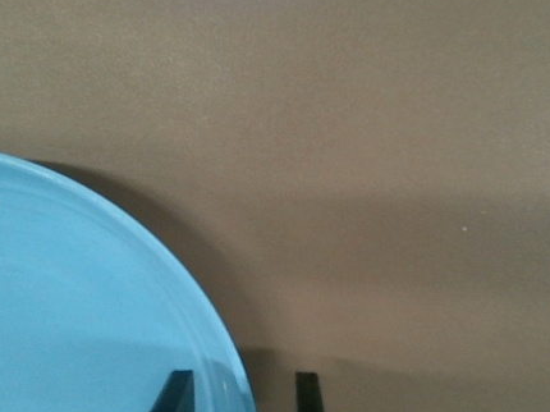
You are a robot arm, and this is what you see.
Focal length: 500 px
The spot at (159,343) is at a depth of 175 millimetres.
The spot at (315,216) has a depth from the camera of 172 millimetres.
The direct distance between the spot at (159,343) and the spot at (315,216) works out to 71 millimetres.
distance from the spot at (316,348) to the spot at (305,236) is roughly 42 millimetres
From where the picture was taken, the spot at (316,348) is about 178 millimetres away.
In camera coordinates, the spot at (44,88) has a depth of 173 millimetres.
